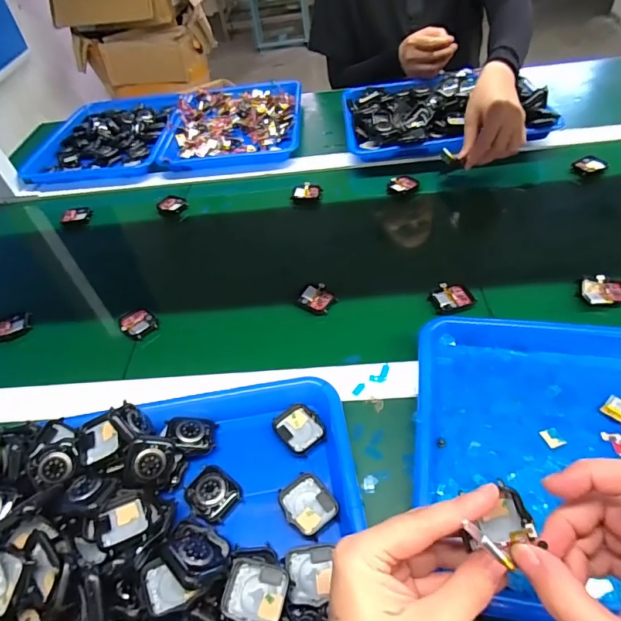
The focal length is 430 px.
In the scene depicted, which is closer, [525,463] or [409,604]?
[409,604]

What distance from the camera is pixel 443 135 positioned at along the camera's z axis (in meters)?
0.67

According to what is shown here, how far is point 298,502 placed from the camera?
1.162 ft

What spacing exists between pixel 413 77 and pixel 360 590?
837 millimetres

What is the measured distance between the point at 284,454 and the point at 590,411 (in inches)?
10.82

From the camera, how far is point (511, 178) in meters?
0.68

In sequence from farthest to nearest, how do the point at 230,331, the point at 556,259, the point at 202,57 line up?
the point at 202,57, the point at 556,259, the point at 230,331

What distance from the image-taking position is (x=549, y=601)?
207mm

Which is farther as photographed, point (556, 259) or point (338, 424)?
point (556, 259)

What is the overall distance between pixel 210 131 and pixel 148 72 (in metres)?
1.20

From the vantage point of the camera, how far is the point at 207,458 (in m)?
0.39

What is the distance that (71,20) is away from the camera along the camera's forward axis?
1585mm

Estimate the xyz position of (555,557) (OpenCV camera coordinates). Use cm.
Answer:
(12.5, 12.6, 22.0)

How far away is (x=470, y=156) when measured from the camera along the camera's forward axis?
0.61 metres

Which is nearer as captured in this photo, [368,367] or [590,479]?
[590,479]

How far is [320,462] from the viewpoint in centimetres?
37.7

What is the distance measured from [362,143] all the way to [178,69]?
1401 mm

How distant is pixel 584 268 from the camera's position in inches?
54.19

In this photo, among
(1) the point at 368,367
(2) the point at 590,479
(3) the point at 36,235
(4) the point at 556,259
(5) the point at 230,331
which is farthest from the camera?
(4) the point at 556,259

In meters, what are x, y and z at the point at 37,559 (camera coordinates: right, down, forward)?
(-0.195, 0.178, 0.307)

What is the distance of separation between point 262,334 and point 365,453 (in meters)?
0.67

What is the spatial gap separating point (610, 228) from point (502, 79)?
0.95 metres

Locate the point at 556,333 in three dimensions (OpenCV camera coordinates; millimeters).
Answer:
(246, 23, 431)
